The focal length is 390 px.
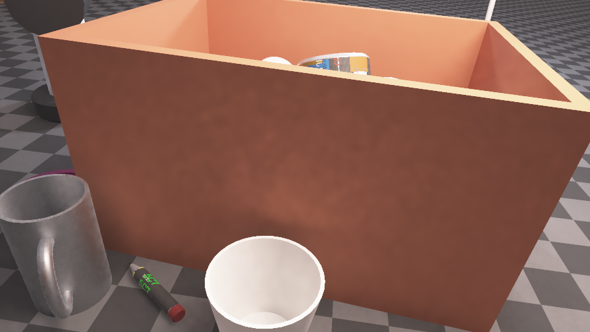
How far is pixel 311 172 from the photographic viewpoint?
307 millimetres

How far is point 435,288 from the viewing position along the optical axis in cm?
33.9

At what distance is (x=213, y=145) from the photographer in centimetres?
31.4

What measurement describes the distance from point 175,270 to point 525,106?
339 millimetres

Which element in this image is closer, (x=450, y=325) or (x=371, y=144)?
(x=371, y=144)

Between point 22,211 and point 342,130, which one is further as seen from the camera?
point 22,211

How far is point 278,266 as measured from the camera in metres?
0.334

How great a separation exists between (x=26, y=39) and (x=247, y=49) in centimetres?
81.5

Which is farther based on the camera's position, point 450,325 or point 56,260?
point 450,325

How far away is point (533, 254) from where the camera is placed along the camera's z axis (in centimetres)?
45.0

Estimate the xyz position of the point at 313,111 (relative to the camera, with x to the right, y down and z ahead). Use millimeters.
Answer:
(13, -39, 280)

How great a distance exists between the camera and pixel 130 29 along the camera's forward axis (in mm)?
387

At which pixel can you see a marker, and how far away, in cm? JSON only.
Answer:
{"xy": [157, 293], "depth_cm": 35.3}

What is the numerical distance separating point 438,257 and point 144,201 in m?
0.267

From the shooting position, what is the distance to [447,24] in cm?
49.1

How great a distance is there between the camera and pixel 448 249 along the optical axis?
1.035ft

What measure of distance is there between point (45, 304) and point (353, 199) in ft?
0.912

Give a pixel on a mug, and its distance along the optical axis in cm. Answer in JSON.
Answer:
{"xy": [60, 234], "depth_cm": 30.0}

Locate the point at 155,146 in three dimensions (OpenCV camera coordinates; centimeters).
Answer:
(-11.8, -1.6, 32.8)
